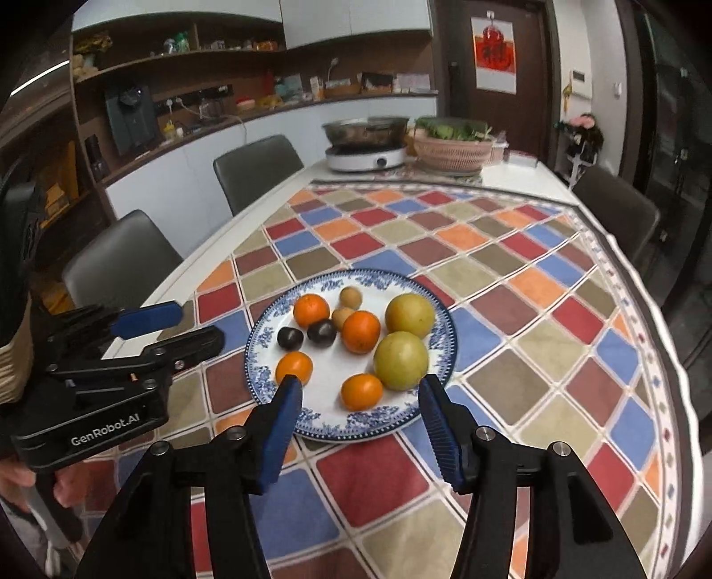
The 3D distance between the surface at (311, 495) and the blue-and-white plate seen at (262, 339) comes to 17 centimetres.
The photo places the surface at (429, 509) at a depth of 16 centimetres.
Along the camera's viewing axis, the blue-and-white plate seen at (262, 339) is 29 centimetres out.
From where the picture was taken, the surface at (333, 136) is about 69 centimetres away.
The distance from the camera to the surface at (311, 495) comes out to 18 centimetres.
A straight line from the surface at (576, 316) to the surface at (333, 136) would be 75 centimetres long.
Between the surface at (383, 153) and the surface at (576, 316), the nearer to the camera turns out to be the surface at (576, 316).
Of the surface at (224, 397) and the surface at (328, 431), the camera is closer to the surface at (328, 431).
